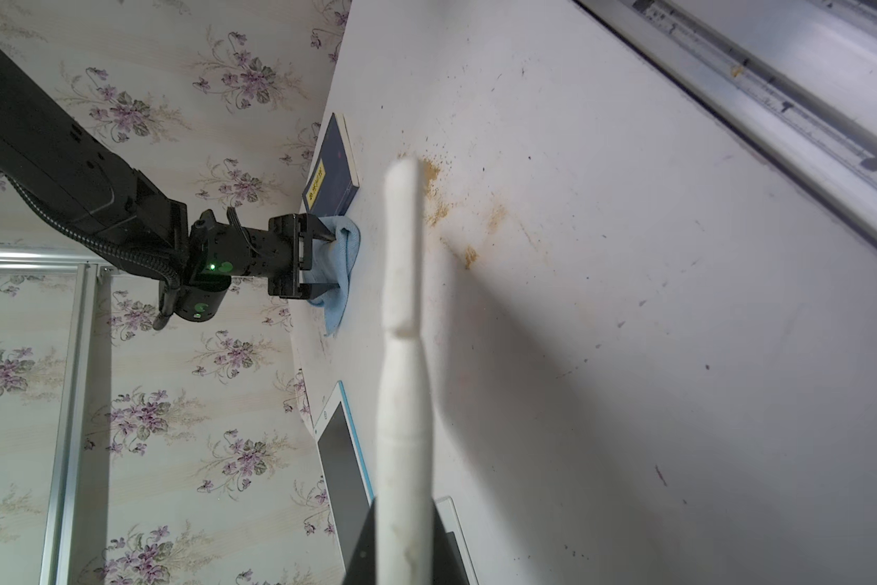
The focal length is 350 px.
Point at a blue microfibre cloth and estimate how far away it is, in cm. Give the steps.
Pixel: (335, 255)
Edges: (310, 270), (349, 278)
Span in pixels = √((349 - 310)² + (278 - 270)²) = 40 px
Physical span ≈ 5.6 cm
Distance from the camera = focal length · physical span / span in pixels = 350 · 5.6 / 40 = 49.0 cm
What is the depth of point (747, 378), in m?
0.159
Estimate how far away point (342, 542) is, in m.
0.589
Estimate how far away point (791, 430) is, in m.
0.148
